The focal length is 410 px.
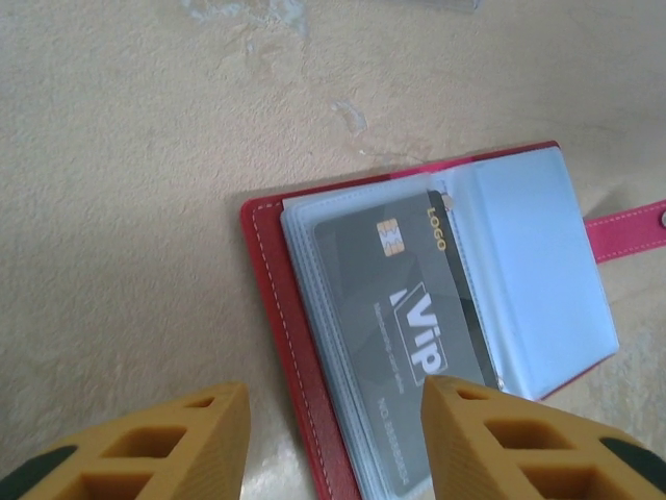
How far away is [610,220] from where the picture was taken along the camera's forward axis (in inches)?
7.90

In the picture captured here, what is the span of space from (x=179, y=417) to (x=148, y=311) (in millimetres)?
44

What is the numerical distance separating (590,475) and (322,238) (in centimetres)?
8.3

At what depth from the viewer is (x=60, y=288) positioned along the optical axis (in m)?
0.101

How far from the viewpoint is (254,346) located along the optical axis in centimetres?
12.0

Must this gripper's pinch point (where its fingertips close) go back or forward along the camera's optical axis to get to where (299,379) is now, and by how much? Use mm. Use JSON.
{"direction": "forward", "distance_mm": 25}

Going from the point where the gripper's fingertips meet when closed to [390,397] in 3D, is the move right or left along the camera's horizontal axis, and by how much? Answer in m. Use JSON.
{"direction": "right", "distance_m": 0.019}

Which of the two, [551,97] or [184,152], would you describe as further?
[551,97]

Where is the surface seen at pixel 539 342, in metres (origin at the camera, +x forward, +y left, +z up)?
(0.167, -0.087, -0.039)

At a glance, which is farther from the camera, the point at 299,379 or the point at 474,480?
the point at 299,379

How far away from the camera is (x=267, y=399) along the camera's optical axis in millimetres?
120

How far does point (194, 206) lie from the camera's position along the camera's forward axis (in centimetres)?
11.8

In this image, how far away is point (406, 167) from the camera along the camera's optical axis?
0.154m

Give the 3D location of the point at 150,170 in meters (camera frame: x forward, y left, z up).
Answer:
(0.113, 0.050, 0.022)

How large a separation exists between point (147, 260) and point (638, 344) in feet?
0.782

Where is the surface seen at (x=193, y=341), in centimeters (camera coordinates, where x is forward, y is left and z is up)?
(11.3, 3.8, -2.6)

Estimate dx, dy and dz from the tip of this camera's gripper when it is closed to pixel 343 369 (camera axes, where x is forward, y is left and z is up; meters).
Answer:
(0.029, -0.004, -0.002)

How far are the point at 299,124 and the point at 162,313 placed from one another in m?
0.073

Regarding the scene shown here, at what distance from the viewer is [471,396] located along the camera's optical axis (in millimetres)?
81

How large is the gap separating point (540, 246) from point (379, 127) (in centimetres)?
8.8

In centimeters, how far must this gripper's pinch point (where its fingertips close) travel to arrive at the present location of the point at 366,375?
3.4

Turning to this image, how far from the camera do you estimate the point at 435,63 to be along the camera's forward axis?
168 mm

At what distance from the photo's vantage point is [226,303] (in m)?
0.118

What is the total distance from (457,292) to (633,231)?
124 mm

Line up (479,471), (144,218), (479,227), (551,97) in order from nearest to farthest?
(479,471)
(144,218)
(479,227)
(551,97)

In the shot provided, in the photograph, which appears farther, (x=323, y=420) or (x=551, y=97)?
(x=551, y=97)

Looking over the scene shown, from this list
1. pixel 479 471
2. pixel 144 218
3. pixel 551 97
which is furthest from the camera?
pixel 551 97
